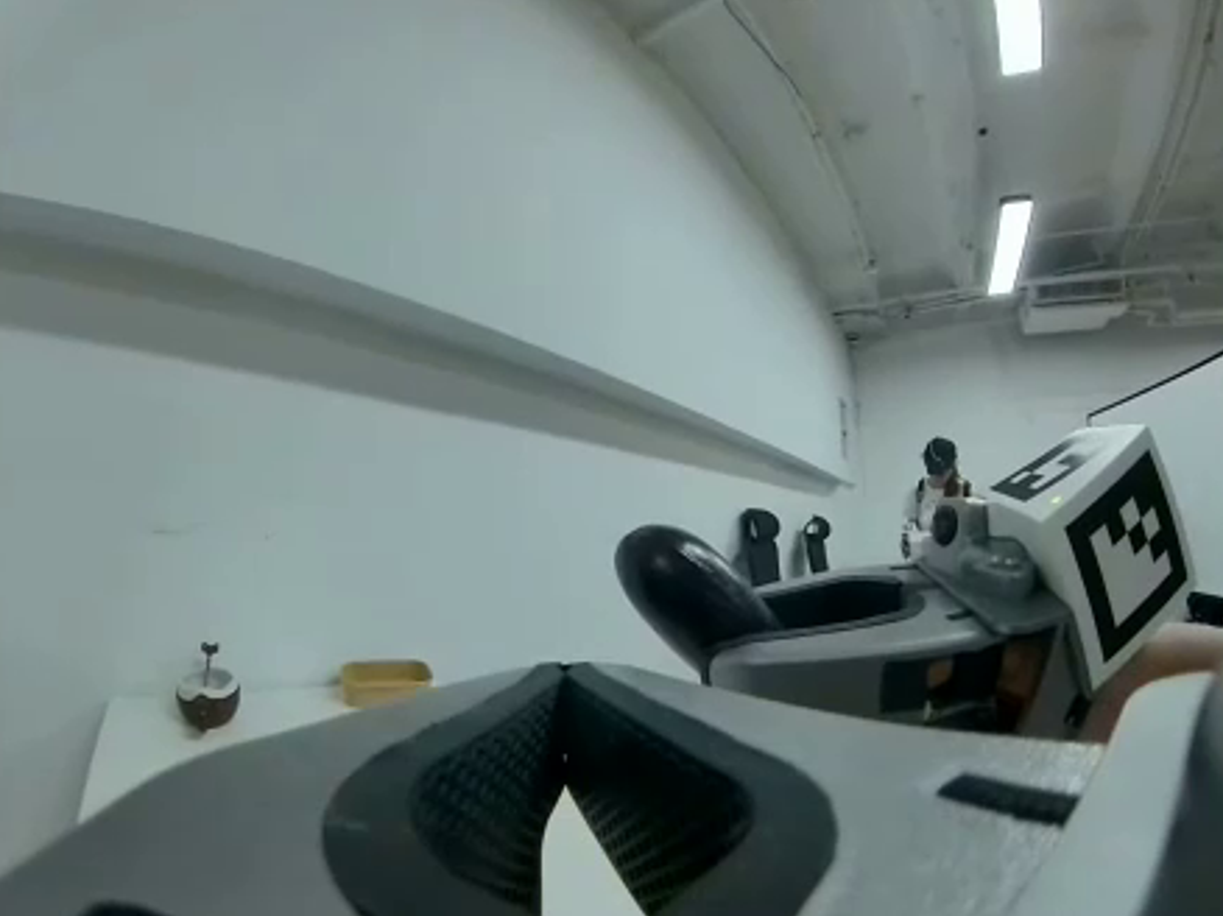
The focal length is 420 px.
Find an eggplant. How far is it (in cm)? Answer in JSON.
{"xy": [688, 585], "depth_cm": 15.6}
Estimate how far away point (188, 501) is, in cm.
58.9
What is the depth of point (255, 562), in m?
0.661
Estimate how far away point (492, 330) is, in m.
0.874
